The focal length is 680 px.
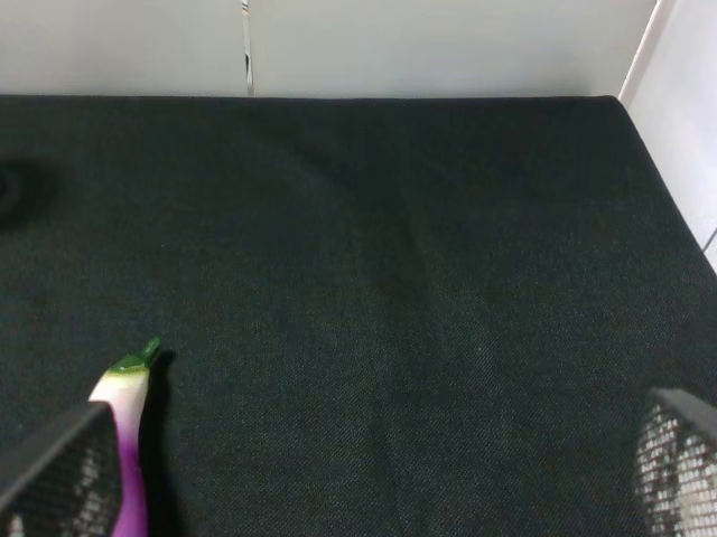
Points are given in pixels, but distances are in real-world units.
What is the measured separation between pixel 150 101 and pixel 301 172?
16.8cm

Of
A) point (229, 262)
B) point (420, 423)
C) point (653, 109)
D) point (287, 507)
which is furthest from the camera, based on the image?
point (653, 109)

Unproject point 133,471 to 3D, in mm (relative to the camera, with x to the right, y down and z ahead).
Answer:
(-117, 105, 356)

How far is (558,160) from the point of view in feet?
2.006

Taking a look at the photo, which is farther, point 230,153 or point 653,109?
point 653,109

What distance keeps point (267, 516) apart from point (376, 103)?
0.409 meters

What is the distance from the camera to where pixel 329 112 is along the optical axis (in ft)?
2.092

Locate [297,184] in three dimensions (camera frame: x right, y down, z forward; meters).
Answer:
(-0.052, -0.071, 0.566)

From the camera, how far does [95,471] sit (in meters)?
0.098

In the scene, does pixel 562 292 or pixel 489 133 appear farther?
pixel 489 133

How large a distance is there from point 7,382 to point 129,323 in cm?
7.9

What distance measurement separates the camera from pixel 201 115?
62.0cm

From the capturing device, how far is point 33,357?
0.436 metres

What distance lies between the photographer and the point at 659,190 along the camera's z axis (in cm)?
59.2

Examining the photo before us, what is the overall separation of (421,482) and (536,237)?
23.2 cm

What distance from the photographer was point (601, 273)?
1.702 ft

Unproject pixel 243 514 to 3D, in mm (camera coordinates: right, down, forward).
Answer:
(-64, 134, 377)

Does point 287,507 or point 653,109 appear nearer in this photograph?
point 287,507

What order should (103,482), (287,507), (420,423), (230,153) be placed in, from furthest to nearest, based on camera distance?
(230,153) > (420,423) > (287,507) > (103,482)

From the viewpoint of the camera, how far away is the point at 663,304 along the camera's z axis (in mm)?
502

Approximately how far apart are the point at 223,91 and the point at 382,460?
41.2 centimetres

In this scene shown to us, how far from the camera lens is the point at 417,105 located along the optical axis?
2.147 ft

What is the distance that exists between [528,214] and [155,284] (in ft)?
0.976
